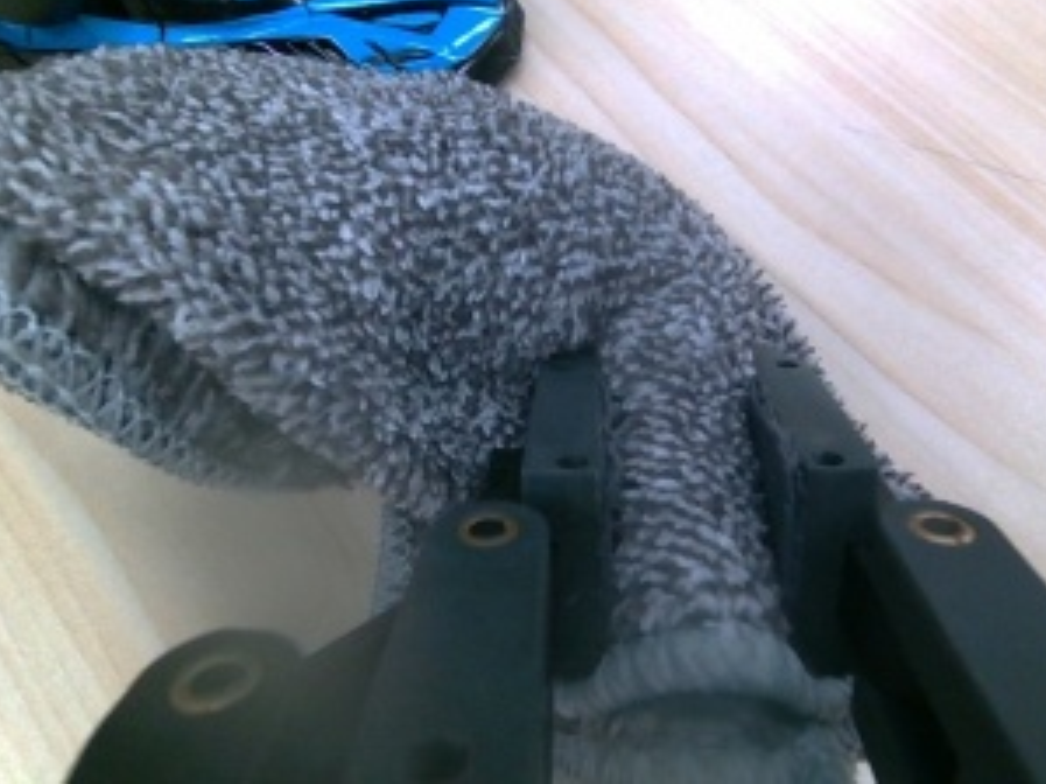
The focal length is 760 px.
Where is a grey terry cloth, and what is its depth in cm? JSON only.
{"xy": [264, 253], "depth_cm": 7.2}
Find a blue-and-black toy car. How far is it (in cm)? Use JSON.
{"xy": [393, 5], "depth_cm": 14.7}
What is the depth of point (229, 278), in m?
0.07
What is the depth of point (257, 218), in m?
0.07
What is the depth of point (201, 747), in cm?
5.0
